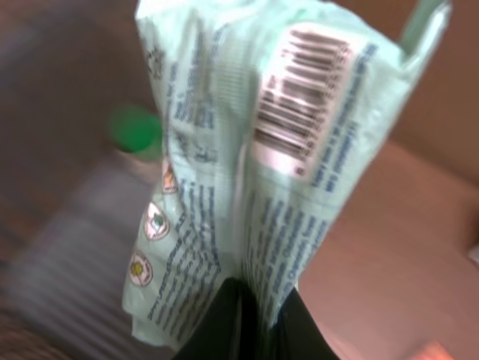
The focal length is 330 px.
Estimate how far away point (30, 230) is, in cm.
42.5
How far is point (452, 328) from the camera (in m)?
0.479
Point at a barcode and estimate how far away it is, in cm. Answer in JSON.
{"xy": [303, 78], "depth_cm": 7.5}
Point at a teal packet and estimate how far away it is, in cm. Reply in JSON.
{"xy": [283, 83], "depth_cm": 7.6}
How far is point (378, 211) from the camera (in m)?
0.553
